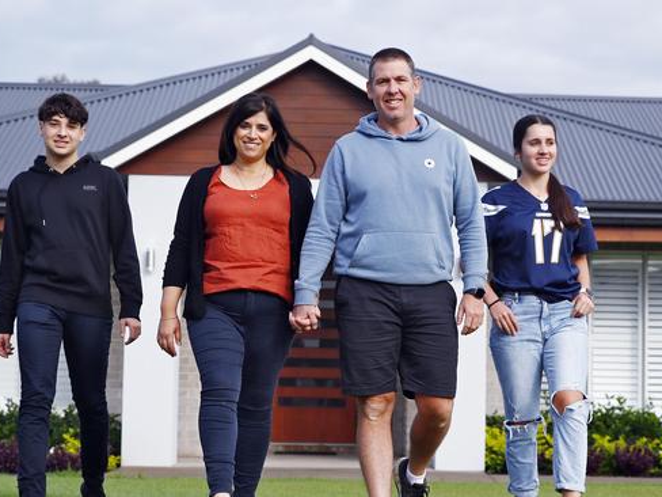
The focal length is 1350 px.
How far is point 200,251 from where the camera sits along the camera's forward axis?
6223 mm

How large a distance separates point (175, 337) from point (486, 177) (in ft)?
25.2

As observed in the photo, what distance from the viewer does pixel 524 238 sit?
670 cm

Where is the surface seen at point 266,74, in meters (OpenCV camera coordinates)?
(-0.65, -1.75, 13.56)

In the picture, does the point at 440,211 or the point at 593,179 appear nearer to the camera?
the point at 440,211

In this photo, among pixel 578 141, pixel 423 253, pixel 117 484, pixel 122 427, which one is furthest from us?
pixel 578 141

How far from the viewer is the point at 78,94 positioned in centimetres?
2175

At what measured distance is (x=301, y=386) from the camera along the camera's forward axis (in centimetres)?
1564

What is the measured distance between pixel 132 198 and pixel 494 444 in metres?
4.50

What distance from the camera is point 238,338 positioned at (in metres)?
6.10

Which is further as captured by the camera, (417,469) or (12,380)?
(12,380)

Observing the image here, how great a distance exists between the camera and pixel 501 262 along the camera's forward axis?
6841 millimetres

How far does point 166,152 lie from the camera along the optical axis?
13.7 meters

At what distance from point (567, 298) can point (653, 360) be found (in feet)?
30.3

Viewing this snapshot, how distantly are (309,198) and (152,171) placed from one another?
7440 millimetres

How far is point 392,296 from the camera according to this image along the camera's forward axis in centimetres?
601

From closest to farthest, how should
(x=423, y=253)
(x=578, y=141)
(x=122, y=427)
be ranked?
(x=423, y=253), (x=122, y=427), (x=578, y=141)

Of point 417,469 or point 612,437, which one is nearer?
point 417,469

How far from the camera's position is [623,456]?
13.7m

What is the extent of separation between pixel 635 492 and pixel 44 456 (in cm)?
666

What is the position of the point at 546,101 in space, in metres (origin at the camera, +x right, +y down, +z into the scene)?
(3.53, -2.41, 22.03)

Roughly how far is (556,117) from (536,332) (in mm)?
12421

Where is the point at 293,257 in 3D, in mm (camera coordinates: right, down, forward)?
(-174, 41, 6297)
